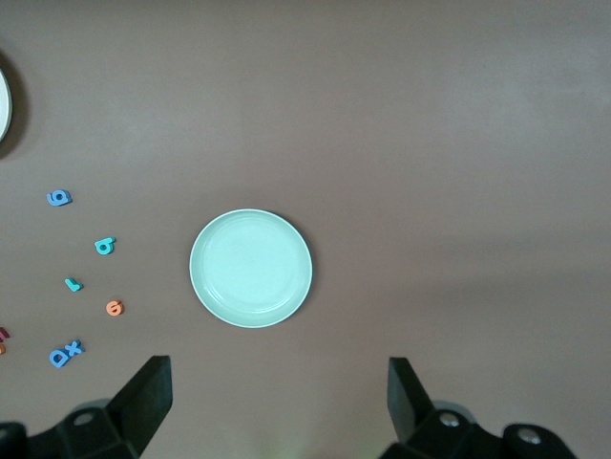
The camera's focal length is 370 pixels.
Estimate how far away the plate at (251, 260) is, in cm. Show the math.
Physical span ≈ 19.7 cm
Edges: (190, 268), (311, 268)
Apparent span = 311 - 190 = 121 px
Depth = focal length * physical span / apparent span = 370 * 19.7 / 121 = 60.2 cm
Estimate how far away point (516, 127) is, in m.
0.565
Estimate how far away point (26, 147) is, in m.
0.600
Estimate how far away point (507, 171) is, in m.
0.577
